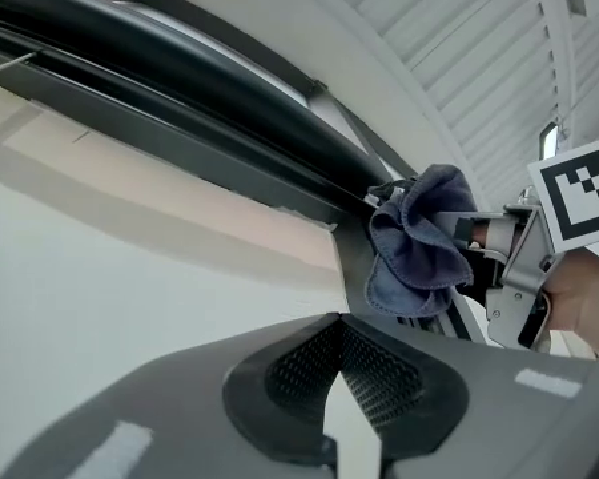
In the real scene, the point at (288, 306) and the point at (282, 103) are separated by 18.1 centimetres, point to point.
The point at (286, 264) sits 20.8 centimetres from the camera.
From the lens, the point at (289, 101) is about 15.8 centimetres away.
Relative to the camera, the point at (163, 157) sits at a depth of 17.5 centimetres.
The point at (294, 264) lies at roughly 21.4 centimetres from the camera.
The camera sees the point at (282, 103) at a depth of 15.4 centimetres.
